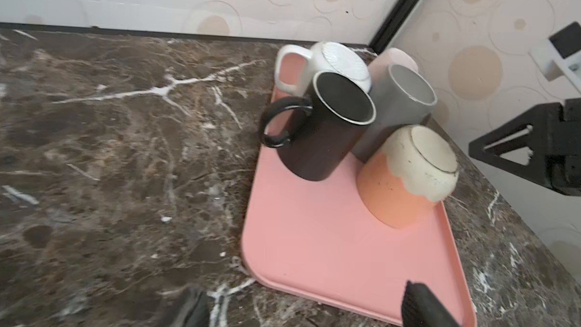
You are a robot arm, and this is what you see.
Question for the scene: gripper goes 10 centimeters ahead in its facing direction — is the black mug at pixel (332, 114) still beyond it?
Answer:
Yes
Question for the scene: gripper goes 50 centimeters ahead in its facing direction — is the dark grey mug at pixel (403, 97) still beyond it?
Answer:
No
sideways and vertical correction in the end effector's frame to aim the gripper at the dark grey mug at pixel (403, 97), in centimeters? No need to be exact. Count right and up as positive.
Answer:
[12, -6]
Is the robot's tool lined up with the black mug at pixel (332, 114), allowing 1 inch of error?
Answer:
No
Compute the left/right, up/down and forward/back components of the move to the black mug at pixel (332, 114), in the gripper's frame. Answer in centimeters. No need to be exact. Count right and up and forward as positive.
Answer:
[3, -5, 23]
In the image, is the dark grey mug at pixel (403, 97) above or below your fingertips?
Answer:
Above
